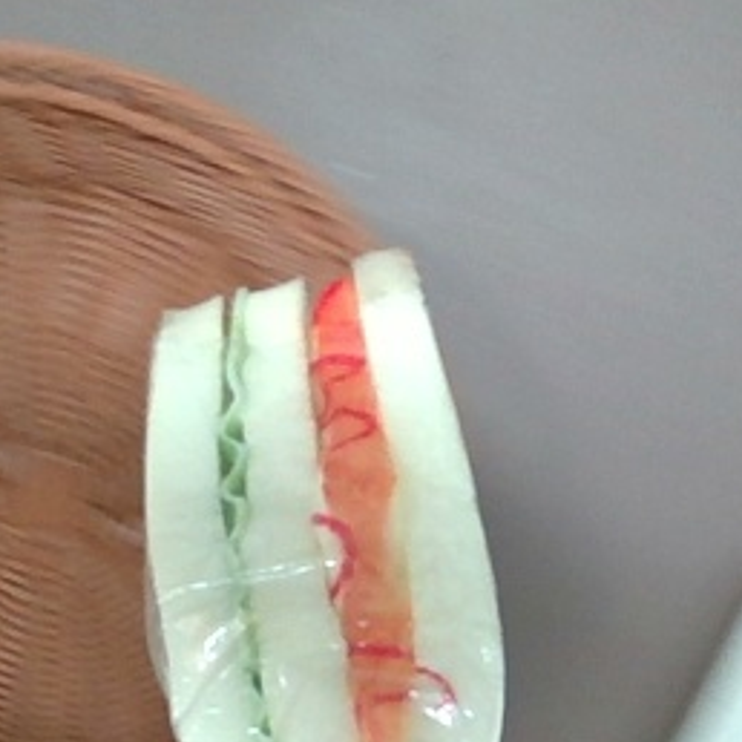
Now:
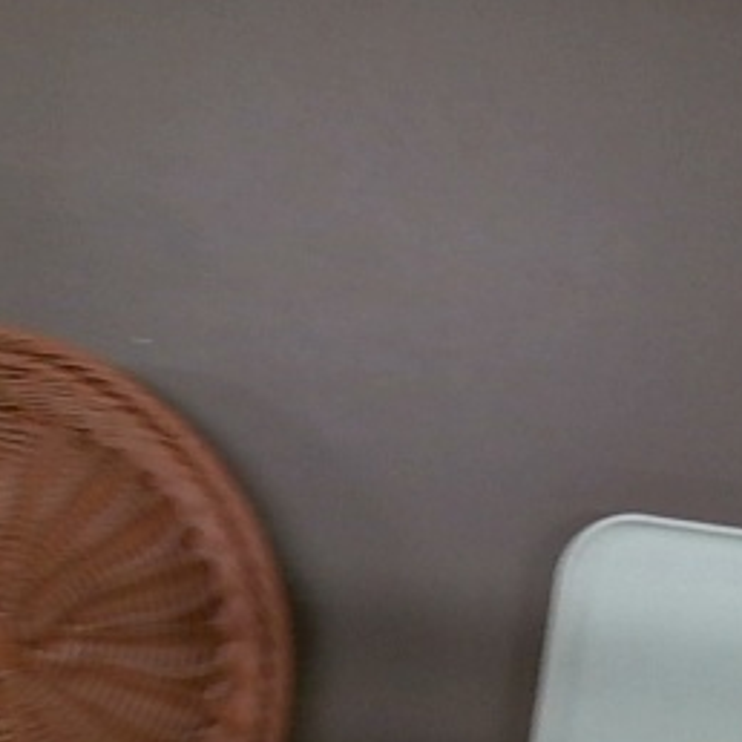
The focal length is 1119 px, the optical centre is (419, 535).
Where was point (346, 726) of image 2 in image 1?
hidden
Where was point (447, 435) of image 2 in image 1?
[684, 406]
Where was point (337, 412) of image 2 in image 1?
[564, 338]
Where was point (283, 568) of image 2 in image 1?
hidden
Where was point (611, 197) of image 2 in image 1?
out of view
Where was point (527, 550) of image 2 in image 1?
[730, 568]
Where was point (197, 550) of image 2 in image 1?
hidden
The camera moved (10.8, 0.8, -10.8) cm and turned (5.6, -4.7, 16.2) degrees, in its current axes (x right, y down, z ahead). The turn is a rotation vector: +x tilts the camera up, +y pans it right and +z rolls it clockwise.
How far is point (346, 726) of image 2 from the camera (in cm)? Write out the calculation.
Same point in image 1: hidden, so can't triangulate
Estimated depth ≈ 53.9 cm
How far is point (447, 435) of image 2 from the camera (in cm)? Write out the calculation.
Same point in image 1: (684, 406)
Lens distortion: small
Corrected for the turn = (684, 406) rotated by (-5.6, 4.7, -16.2) degrees = (747, 430)
Parallax in x = 747 - 447 = 300 px
Pixels from centre = 747 - 419 = 328 px
Depth = (focal length * move right - pixels from centre * move ahead) / parallax = (1119 * 10.8 - 328 * (-10.8)) / 300 = (12085.2 - (-3542.4)) / 300 = 15627.6 / 300 = 52.1 cm
